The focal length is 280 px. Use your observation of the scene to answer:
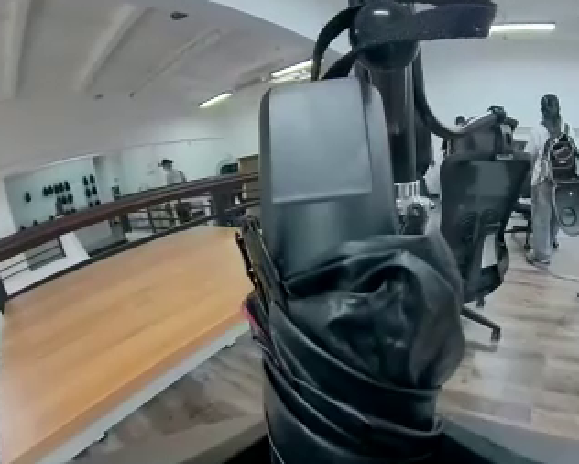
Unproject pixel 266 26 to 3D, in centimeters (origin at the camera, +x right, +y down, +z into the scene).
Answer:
(-24.9, -163.9, 205.0)

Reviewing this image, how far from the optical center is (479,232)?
1.100 meters

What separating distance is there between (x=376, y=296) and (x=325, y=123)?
0.055 metres

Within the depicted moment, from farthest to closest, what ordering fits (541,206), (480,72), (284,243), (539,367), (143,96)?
1. (143,96)
2. (480,72)
3. (541,206)
4. (539,367)
5. (284,243)

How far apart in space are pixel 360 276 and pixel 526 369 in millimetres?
1647

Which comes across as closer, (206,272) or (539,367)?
(206,272)

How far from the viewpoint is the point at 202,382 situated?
1415 millimetres

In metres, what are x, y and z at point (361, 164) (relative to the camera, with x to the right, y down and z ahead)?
(0.021, -0.020, 0.079)

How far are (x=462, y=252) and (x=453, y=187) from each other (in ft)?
1.113

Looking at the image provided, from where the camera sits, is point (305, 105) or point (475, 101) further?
point (475, 101)

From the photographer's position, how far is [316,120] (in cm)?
8.5

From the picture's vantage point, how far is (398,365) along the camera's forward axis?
0.056 meters

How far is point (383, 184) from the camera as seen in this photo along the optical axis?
0.256ft

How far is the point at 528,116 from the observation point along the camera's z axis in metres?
3.367

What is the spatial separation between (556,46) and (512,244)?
367.8 centimetres

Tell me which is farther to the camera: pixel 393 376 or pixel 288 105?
pixel 288 105

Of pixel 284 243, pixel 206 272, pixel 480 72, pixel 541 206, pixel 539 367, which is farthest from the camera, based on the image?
pixel 480 72

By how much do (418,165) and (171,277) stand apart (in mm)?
795

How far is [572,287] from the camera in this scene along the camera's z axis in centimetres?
148.1

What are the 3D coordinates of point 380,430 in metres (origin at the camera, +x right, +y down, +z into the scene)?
(0.020, 0.049, 0.055)

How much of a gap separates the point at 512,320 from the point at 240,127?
5177 millimetres

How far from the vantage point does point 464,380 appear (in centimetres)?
106.8

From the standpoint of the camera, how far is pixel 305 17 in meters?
2.246
